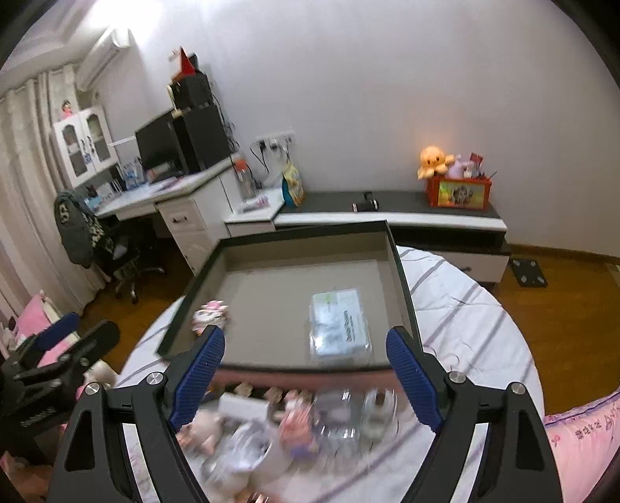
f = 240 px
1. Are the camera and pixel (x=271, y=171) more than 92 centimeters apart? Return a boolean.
True
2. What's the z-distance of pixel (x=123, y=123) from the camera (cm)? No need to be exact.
145 centimeters.
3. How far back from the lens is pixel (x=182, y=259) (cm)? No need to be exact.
190 centimeters.
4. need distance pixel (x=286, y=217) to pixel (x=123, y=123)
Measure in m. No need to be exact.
1.83 meters.
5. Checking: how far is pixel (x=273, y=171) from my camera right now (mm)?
1442 millimeters.
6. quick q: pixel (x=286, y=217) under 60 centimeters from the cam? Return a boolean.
False
